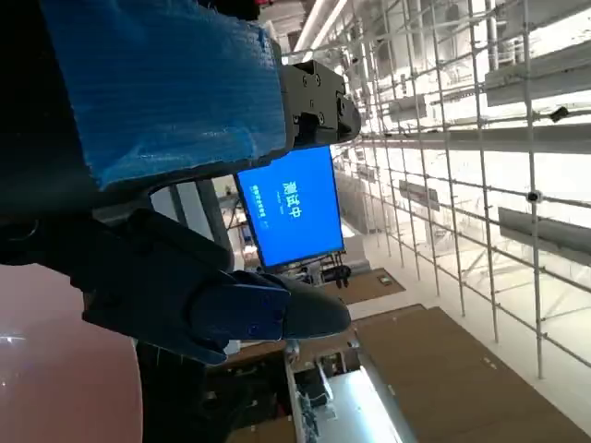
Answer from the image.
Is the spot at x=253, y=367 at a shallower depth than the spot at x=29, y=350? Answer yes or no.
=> No
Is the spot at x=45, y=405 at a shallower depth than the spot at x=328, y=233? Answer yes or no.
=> Yes
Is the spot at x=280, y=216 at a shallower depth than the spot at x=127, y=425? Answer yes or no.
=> No
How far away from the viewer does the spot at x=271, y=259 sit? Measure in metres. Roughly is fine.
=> 1.4 meters
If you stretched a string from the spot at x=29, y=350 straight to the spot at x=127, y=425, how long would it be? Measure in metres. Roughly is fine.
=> 0.1 meters
